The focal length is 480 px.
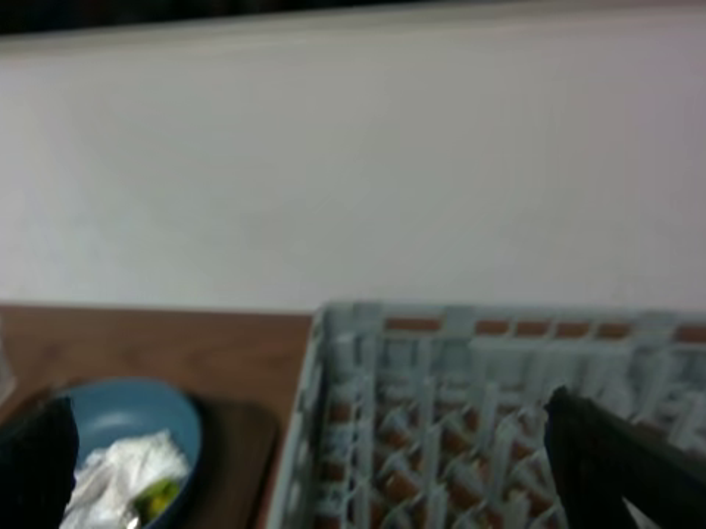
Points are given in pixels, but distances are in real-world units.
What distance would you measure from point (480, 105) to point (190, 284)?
442 millimetres

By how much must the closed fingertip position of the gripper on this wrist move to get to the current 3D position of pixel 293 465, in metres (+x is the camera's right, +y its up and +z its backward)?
(-0.034, -0.113, -0.254)

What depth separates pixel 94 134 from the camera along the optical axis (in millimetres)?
566

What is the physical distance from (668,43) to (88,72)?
62.1cm

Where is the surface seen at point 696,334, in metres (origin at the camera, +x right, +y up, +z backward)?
(0.336, -0.069, -0.507)

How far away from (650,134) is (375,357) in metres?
0.380

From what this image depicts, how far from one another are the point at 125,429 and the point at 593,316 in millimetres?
495

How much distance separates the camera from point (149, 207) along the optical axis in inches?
24.11

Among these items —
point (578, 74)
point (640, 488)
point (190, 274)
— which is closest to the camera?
point (640, 488)

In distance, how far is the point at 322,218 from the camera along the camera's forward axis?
0.608 metres

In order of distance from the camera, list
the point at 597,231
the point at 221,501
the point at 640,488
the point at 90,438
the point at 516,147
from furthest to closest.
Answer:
the point at 597,231 > the point at 516,147 > the point at 90,438 > the point at 221,501 > the point at 640,488

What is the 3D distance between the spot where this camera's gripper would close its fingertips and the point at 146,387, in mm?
449

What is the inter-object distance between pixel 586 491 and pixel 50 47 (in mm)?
663

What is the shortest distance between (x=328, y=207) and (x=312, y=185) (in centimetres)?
3.5

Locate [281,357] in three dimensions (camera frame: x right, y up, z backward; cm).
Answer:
(-9.1, -11.8, -59.6)

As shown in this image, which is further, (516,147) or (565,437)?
(516,147)

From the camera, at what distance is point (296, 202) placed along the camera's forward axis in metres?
0.598

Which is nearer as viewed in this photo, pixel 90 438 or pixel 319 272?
pixel 90 438

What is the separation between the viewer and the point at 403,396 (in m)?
0.521

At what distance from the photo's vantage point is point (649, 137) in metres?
0.544

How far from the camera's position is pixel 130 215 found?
2.029 ft

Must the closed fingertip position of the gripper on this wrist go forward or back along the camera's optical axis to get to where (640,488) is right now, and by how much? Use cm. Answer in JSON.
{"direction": "back", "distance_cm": 2.3}

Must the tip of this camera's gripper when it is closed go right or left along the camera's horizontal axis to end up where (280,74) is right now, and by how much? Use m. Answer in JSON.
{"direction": "left", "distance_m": 0.072}

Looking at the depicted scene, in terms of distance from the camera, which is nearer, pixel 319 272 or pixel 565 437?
pixel 565 437

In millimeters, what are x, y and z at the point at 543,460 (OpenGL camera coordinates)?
(169, -176, -446)

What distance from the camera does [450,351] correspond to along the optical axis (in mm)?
540

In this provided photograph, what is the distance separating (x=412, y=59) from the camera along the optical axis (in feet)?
1.688
